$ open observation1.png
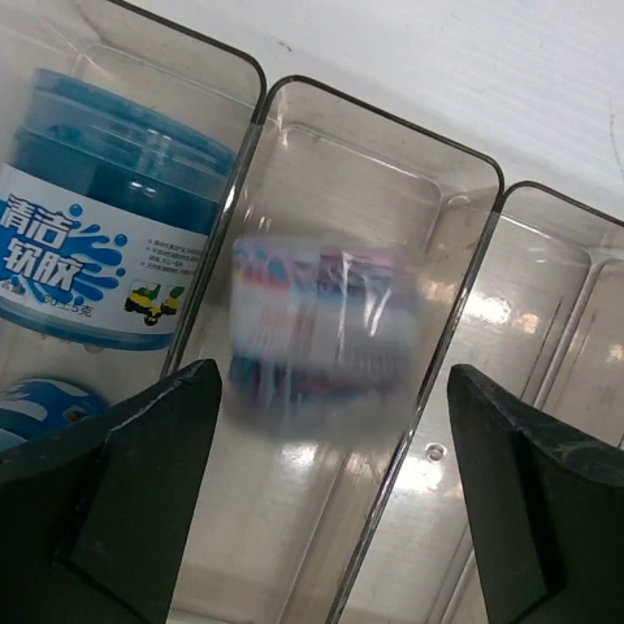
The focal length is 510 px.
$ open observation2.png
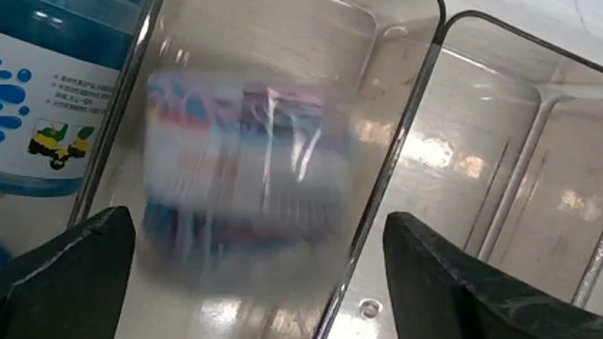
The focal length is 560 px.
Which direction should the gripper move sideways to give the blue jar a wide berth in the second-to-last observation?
right

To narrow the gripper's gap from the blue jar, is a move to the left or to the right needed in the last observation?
left

